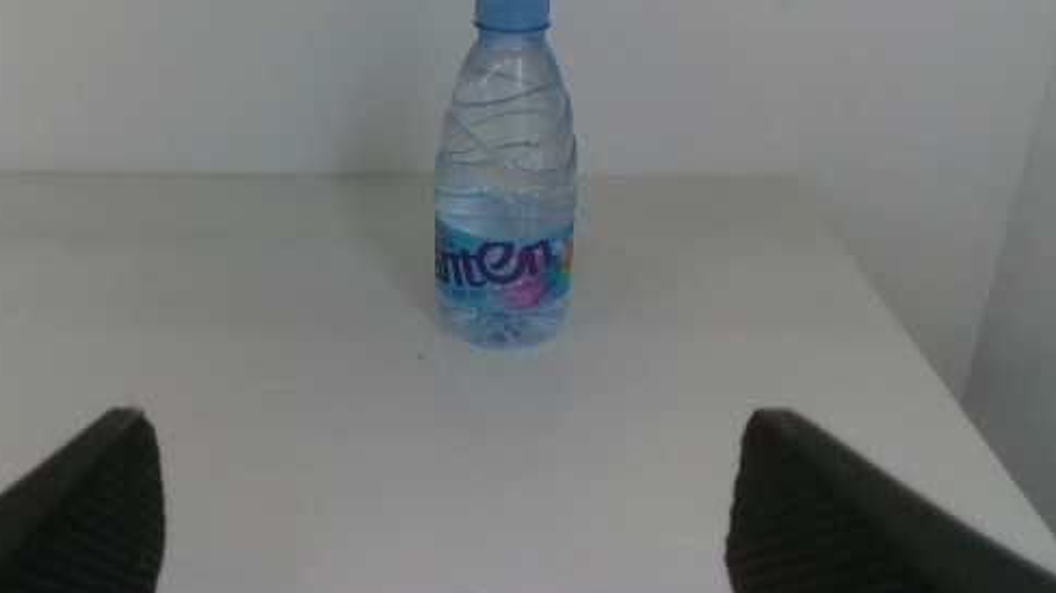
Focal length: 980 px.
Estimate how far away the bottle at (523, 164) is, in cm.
44.0
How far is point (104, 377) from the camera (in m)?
0.443
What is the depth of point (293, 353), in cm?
45.9
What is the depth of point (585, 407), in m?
0.418
